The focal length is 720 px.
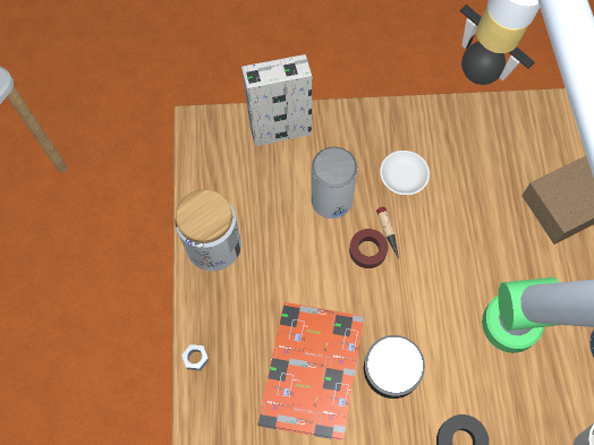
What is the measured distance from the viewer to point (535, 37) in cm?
235.6

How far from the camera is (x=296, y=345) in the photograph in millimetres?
1031

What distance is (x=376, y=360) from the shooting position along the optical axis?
3.324ft

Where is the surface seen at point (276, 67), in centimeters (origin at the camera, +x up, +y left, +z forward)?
(22.2, 3.0, 103.8)

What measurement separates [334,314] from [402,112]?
37.7cm

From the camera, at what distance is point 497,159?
3.843 ft

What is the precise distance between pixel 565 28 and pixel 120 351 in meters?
1.540

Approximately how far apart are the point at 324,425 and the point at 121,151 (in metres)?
1.425

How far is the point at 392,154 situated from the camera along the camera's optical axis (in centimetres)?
116.0

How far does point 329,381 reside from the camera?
1011mm

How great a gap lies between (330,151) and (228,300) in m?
0.268

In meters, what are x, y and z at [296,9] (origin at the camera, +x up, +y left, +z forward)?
(0.710, 0.002, 2.405)

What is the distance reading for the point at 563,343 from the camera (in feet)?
3.452

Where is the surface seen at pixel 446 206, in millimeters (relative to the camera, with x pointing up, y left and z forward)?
(25, -238, 1140)

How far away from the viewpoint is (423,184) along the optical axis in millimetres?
1143

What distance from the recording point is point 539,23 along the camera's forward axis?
2.380 metres

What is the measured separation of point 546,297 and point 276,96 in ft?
1.583
